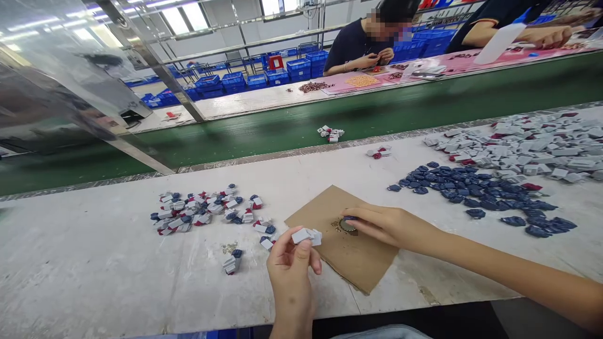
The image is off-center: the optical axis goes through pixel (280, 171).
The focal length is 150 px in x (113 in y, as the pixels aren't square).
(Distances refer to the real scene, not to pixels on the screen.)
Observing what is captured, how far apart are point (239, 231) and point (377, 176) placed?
0.351m

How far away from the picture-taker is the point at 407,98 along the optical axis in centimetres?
76.8

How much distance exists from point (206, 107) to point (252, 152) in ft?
2.124

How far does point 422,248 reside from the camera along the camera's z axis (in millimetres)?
176

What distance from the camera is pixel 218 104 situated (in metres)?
0.874

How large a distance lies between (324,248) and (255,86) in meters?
3.880

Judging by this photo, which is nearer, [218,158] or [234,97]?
[218,158]

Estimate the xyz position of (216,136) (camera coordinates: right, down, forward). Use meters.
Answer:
(-0.314, -0.230, 0.731)

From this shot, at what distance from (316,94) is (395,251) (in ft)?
2.841

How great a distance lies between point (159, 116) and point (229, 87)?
113.91 inches

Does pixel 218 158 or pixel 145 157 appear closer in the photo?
pixel 145 157

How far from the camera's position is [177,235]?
0.320 m

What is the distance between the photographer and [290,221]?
30.4 centimetres

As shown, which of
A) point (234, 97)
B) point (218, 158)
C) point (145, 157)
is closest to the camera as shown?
point (145, 157)

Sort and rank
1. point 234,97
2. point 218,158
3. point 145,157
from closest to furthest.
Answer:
point 145,157
point 218,158
point 234,97

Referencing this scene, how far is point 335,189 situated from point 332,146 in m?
0.191

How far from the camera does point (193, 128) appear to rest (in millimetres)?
765

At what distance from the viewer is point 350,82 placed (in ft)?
2.628

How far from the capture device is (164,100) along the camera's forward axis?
352.6 cm

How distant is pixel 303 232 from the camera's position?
0.188m

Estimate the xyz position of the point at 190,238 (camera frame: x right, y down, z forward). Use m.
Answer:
(-0.190, 0.186, 0.313)

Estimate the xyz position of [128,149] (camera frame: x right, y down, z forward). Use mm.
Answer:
(-366, -72, 359)
